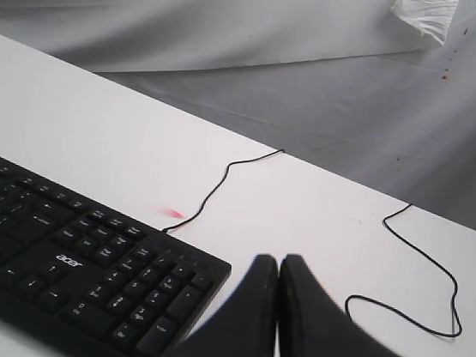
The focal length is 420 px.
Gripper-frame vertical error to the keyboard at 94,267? Move the gripper 0.10m down.
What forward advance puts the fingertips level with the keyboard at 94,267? That'd be 0.20m.
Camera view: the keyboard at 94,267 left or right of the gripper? That's left.
